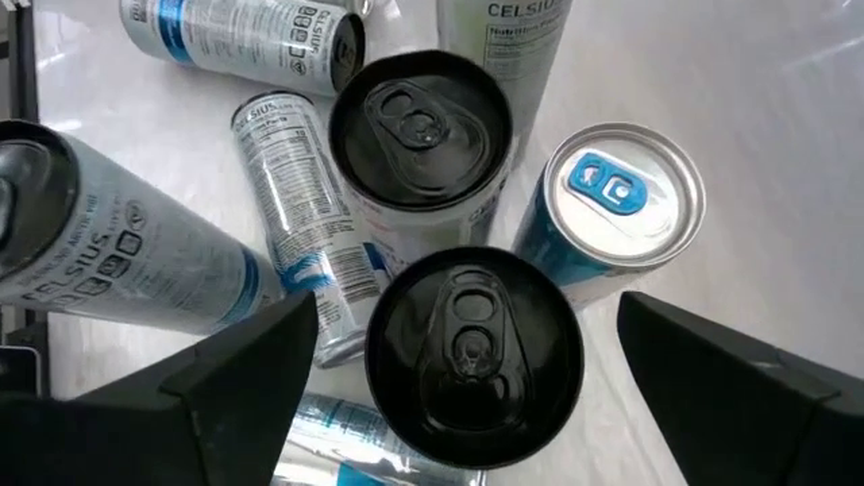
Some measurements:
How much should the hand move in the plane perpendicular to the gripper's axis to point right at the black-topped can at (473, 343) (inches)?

right 0.0 inches / down 0.3 inches

